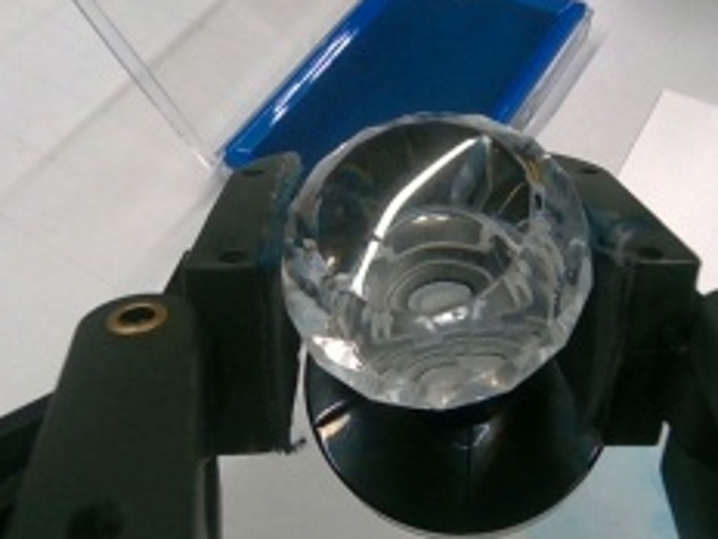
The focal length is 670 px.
From where the picture was taken, point (205, 348) is about 8.0 centimeters away.
Of the two, point (60, 168) and point (54, 370), the one nearest the camera is point (54, 370).
Taking depth into account, point (205, 348) and point (620, 419) are 5.6 centimeters apart.
